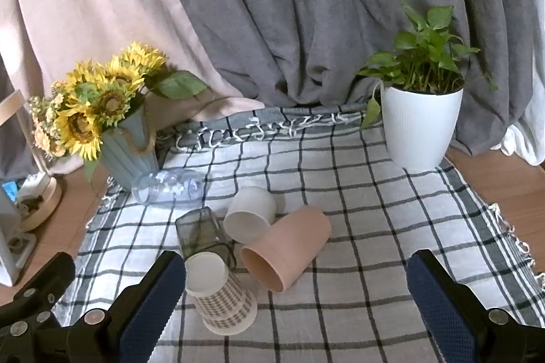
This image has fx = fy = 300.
### On a mirror-reversed display of this view, which side of the pink cup located at [276, 259] would the white potted plant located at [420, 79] show up on, right or left?
Left

### If the white cup located at [251, 210] tows the sunflower vase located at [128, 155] behind it, which way is the pair heading in the image, left or right?
Right

### If the sunflower vase and the white potted plant were packed into a tray keeping their left-to-right order from the photo, which end would the white potted plant go in, right or left?
Right

### Is more or less of the white plant pot located at [418, 122] found on the photo's left half than on its right half?
Less

### If the screen darkens row by row starting at the bottom, which of the white cup located at [251, 210] or the white potted plant goes dark first?
The white cup

### In standard image coordinates, where y grows downward, which of the white potted plant or the sunflower vase has the larger y value?
The sunflower vase

